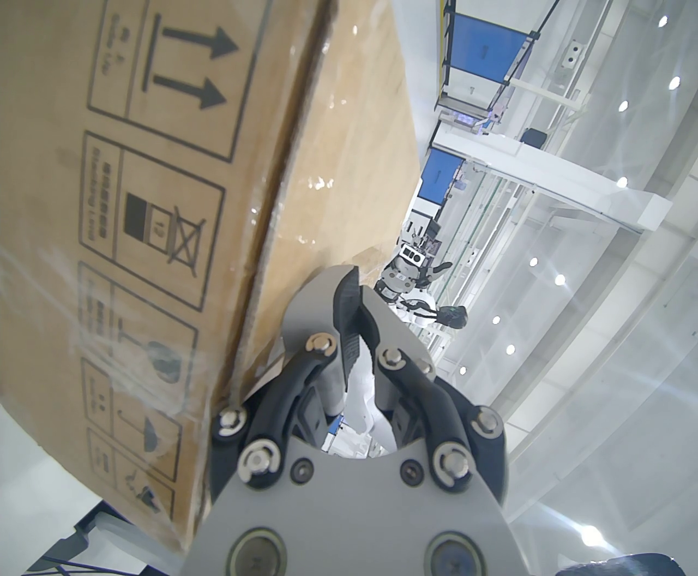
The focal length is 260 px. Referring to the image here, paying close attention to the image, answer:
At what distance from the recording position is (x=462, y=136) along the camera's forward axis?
496.7cm

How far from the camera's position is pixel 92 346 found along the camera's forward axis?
83 millimetres

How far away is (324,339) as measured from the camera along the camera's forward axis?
84mm

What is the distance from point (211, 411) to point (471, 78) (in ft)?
17.40

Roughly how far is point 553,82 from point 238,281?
6.56m

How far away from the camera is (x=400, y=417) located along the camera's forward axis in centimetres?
8.0

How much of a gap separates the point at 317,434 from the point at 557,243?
263.75 inches

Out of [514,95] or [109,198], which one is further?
[514,95]

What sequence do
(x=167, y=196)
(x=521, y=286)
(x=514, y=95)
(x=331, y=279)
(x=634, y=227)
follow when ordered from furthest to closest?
(x=521, y=286)
(x=514, y=95)
(x=634, y=227)
(x=331, y=279)
(x=167, y=196)

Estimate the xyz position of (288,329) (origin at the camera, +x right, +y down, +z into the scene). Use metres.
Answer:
(-0.023, 0.014, 0.090)

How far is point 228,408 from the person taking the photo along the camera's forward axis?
72 mm

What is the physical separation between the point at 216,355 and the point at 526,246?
7.08 metres

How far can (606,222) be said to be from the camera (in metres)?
4.30

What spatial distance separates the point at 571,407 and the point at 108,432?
6.23 metres

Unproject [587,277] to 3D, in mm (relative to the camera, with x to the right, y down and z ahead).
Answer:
(4157, -174, 4513)

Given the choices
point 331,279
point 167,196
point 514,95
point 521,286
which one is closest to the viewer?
point 167,196

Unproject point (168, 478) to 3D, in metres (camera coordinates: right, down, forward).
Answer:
(-0.070, 0.071, 0.092)

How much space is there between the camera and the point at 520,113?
188.98 inches

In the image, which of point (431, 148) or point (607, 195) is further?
point (431, 148)

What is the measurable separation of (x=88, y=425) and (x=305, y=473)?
0.11 metres

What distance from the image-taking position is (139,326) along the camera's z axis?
0.07 meters

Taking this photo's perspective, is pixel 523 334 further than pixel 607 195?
Yes

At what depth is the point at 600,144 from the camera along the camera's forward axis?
13.771ft
